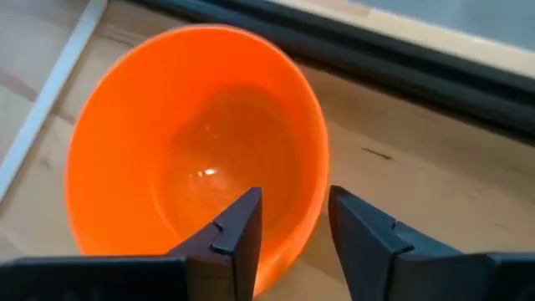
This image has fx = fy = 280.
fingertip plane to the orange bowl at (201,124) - 0.07 m.
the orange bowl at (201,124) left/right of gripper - Left.
